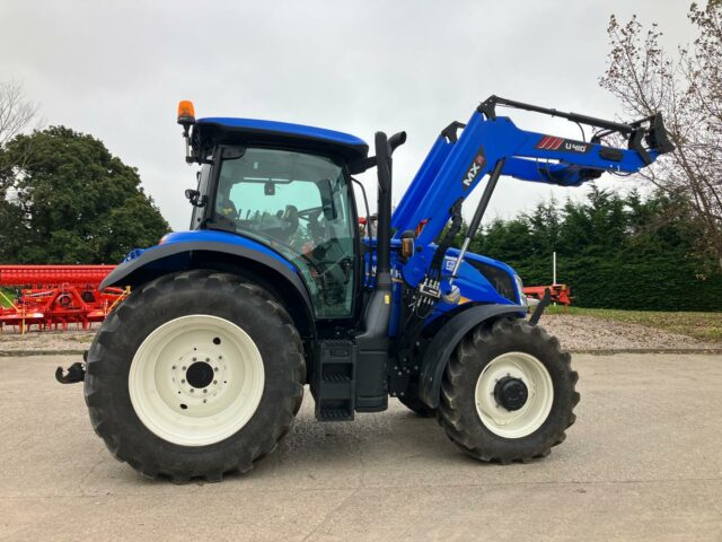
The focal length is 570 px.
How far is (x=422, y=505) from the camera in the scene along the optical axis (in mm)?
3266

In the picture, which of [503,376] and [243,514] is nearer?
[243,514]

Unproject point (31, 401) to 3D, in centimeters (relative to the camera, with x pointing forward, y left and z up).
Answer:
(602, 351, -139)

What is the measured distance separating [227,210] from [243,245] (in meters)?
0.40

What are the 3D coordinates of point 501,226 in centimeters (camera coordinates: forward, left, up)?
(2458, -609, 193)

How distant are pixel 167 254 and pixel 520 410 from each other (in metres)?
2.70

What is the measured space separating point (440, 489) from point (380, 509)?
50cm

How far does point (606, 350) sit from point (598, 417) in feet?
16.0

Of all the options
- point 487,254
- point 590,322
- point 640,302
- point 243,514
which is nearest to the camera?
point 243,514

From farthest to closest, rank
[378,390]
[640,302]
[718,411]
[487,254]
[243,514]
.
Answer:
[487,254] > [640,302] > [718,411] > [378,390] > [243,514]

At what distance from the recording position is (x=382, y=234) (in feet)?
13.7

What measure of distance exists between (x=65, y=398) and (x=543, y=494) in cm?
511

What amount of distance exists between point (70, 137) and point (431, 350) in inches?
1416

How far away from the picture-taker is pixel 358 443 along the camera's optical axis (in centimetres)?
456

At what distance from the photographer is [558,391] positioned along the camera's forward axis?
414 centimetres

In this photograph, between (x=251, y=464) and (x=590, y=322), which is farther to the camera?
(x=590, y=322)

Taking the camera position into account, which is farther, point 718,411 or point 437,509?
point 718,411

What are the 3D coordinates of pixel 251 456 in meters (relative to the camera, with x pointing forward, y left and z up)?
(3.60, 0.70, -1.18)

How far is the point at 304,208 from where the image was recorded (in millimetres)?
4184

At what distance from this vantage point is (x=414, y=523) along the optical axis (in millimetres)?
3029

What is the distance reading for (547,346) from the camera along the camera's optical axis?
417 cm

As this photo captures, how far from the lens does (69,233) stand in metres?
30.4

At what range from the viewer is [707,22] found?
448 inches
